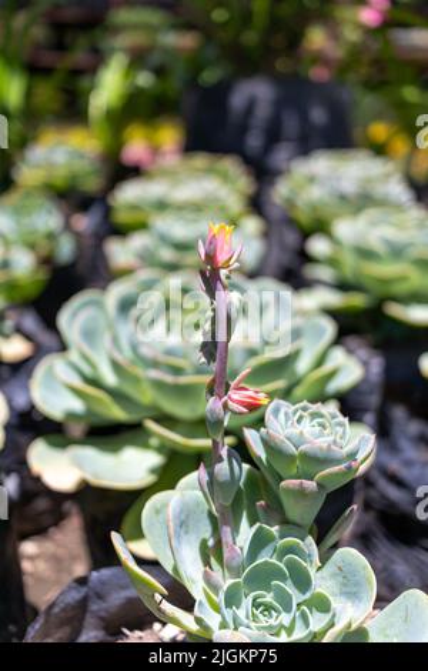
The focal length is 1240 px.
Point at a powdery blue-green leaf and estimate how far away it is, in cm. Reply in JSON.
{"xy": [348, 583], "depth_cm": 57.0}
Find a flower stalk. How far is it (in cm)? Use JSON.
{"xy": [218, 390], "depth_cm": 55.3}
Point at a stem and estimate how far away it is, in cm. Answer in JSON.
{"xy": [220, 394], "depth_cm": 55.4}
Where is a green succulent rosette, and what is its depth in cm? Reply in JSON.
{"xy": [163, 379], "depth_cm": 70.3}
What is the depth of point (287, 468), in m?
0.573
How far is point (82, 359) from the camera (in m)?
0.772
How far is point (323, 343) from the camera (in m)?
0.759
